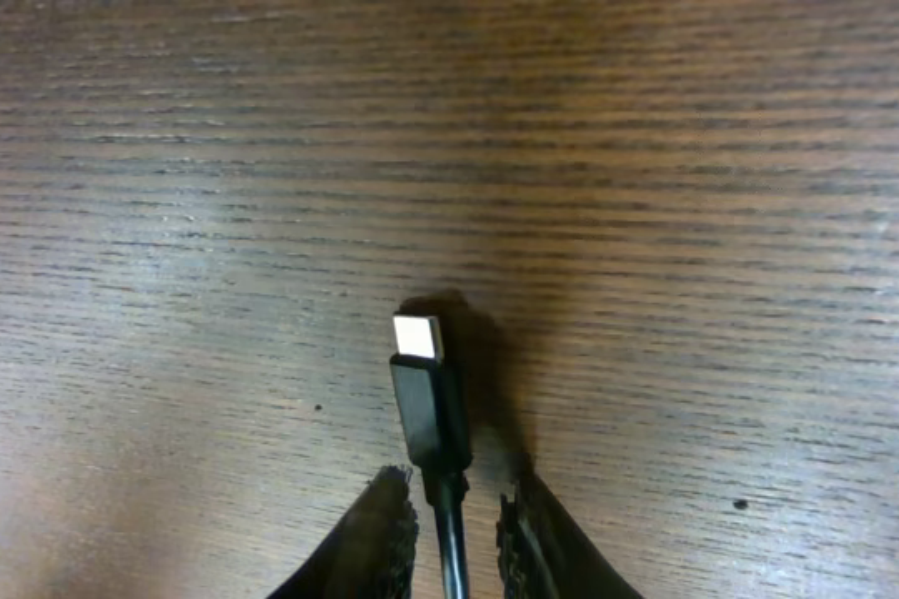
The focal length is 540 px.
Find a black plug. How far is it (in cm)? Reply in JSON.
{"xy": [425, 375], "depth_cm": 7.9}
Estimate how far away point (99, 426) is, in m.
0.124
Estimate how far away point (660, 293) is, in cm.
7.0
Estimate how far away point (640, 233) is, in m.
0.066
